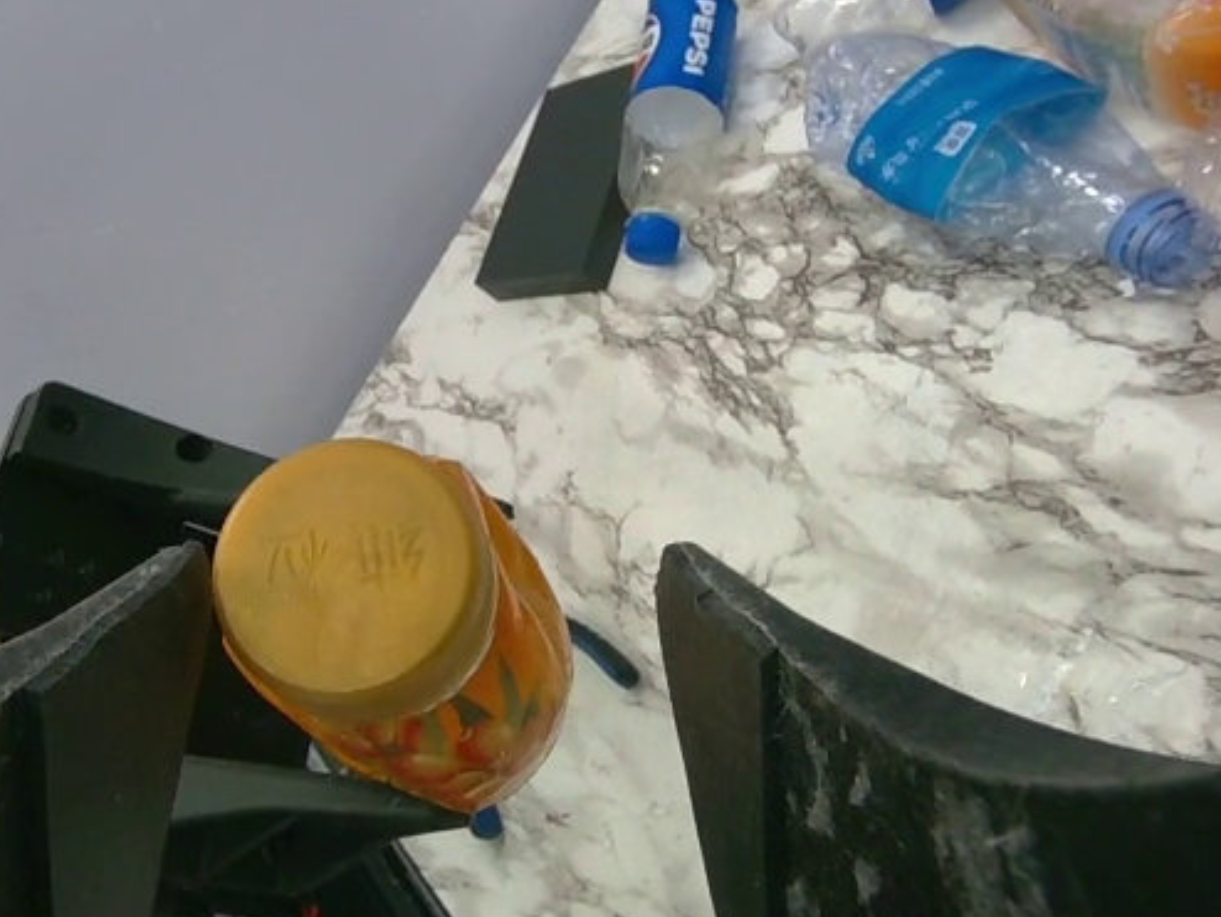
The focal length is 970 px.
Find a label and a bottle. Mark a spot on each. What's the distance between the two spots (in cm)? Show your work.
Label: pixel (918, 139), depth ≈ 42.2 cm
Bottle: pixel (984, 139), depth ≈ 39.3 cm
Gap across the image ≈ 1.7 cm
Depth gap = 42.2 − 39.3 = 2.9 cm
Distance = √(gap across the image² + depth gap²) = √(1.7² + 2.9²) = 3.4 cm
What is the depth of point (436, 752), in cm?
15.3
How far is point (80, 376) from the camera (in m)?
0.690
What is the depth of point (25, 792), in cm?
8.7
